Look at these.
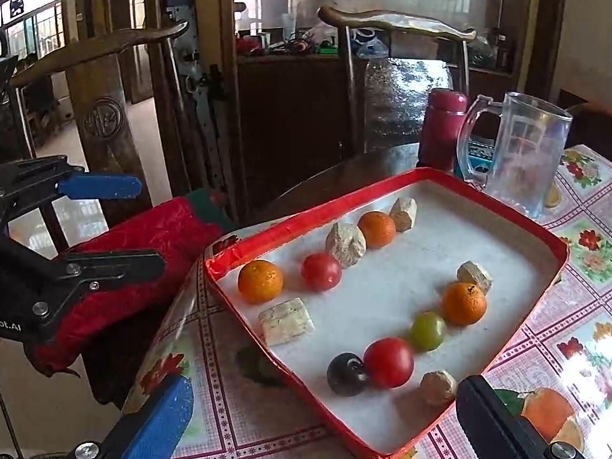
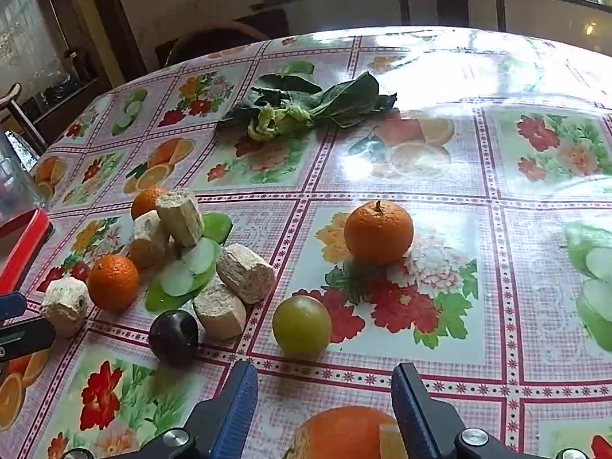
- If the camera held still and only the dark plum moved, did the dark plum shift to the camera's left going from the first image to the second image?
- Yes.
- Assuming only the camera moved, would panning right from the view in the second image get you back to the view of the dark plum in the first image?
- No.
